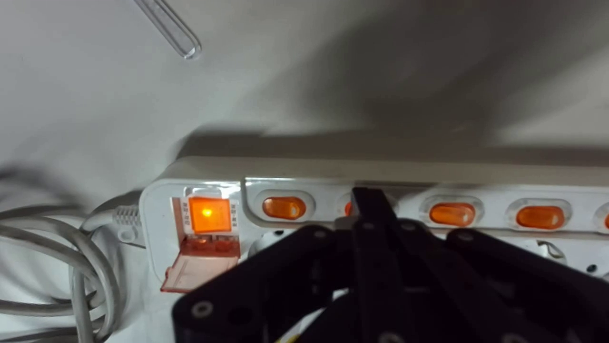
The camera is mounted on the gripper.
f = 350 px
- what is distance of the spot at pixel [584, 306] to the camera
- Maybe 91 millimetres.
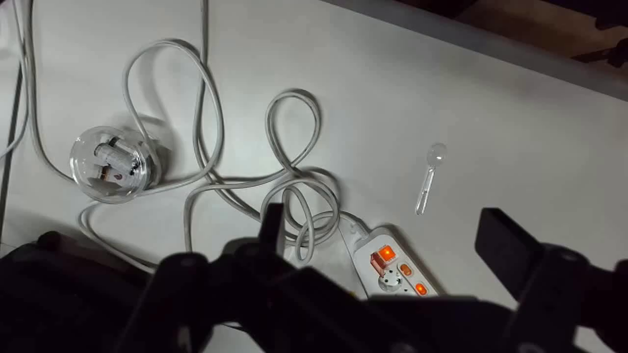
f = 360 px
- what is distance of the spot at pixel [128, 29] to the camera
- Maybe 565 millimetres.
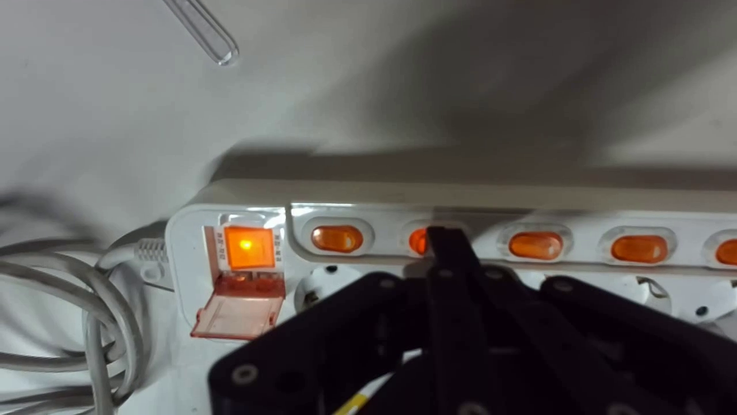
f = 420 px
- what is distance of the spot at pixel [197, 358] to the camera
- Maybe 247 millimetres.
